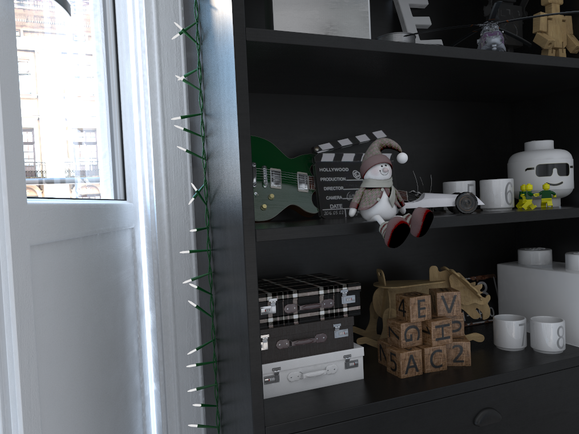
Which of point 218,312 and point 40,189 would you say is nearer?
point 40,189

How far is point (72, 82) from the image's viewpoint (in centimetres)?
85

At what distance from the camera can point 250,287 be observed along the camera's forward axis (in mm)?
760

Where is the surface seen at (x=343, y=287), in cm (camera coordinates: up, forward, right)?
(-13, 94, 10)

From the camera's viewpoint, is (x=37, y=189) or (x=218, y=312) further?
(x=218, y=312)

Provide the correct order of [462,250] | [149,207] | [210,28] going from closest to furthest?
[210,28]
[149,207]
[462,250]

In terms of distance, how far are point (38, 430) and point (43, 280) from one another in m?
0.19

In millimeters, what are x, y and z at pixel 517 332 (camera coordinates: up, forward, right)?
(-248, 1080, 487)

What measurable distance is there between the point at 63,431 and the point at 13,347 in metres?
0.20

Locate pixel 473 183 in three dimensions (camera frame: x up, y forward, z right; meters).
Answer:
(0.07, 1.08, 0.39)

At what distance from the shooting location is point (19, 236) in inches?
24.0

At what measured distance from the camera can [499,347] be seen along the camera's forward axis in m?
1.10

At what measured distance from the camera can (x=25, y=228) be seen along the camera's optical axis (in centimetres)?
63

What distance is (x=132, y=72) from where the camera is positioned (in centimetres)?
120

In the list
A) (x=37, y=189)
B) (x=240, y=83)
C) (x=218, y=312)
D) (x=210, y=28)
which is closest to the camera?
(x=37, y=189)

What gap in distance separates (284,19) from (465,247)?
800 millimetres

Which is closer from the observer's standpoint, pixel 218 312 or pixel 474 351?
pixel 218 312

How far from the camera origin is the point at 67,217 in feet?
2.49

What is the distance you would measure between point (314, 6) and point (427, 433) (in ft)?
2.50

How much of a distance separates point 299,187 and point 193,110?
0.89ft

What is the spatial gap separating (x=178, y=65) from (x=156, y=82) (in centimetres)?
6

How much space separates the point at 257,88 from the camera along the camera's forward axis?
3.51 ft

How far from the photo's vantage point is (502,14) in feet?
3.95
